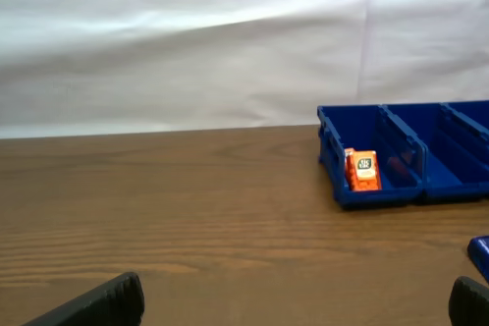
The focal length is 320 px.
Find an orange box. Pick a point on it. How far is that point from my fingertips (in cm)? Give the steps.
Where the fingertips would meet: pixel (290, 295), depth ≈ 9.6 cm
Orange box: pixel (360, 167), depth ≈ 40.0 cm
Ahead = object depth - fingertip depth = 40.0 - 9.6 = 30.4 cm
Right of the fingertips ≈ 8.9 cm
Down from the fingertips ≈ -4.9 cm
Distance = sqrt(ahead^2 + right^2 + down^2) = sqrt(30.4^2 + 8.9^2 + (-4.9)^2) = 32.1 cm
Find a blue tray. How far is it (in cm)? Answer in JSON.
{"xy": [463, 150], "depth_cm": 43.8}
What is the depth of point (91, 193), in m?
0.426
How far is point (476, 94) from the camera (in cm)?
63.1
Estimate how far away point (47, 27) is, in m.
0.491
